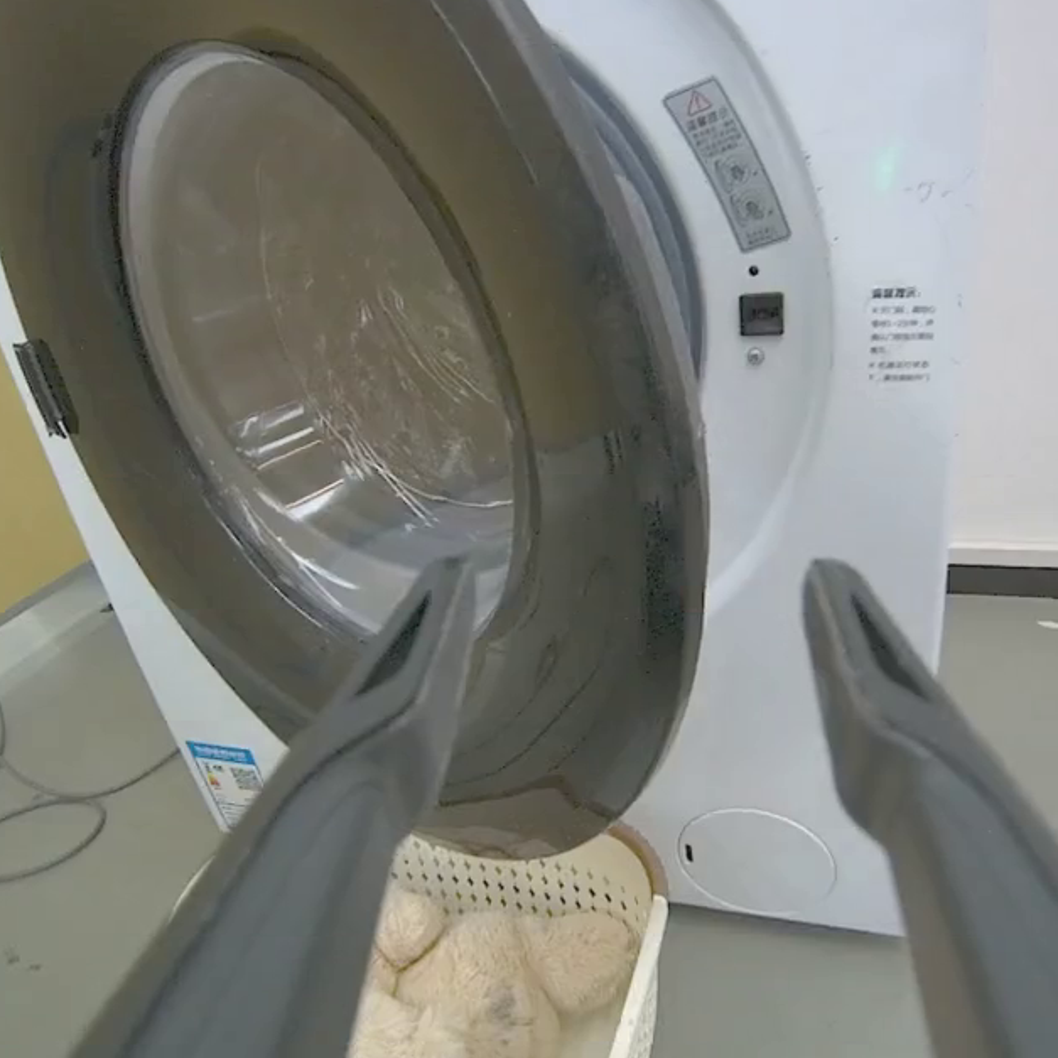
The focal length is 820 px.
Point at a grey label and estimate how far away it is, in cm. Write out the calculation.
Position in the image: (704, 112)
Edge pixels: (690, 86), (771, 243)
Size in the image = sqrt((771 - 690)^2 + (243 - 86)^2) = 177 px
Actual size ≈ 8.2 cm
Distance from the camera = focal length * actual size / size in the image = 820 * 8.2 / 177 = 38.0 cm
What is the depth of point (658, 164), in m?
0.402
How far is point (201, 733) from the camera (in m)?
0.690
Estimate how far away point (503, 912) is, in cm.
57.2
